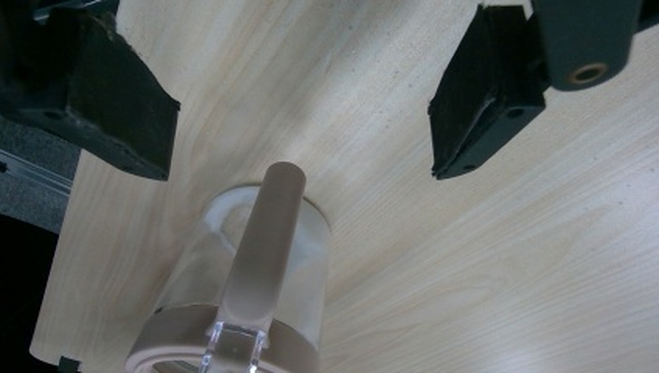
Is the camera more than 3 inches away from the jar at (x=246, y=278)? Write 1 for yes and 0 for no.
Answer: 1
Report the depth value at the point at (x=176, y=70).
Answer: Looks like 6.8 inches.
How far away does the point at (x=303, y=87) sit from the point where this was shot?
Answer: It's 6.7 inches away.
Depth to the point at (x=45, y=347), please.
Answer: The depth is 14.7 inches.
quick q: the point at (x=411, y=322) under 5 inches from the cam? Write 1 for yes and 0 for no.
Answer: 0
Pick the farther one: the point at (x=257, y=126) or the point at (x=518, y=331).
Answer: The point at (x=518, y=331).
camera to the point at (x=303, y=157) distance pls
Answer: Approximately 7.8 inches.
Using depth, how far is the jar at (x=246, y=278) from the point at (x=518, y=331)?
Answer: It's about 10.4 inches.
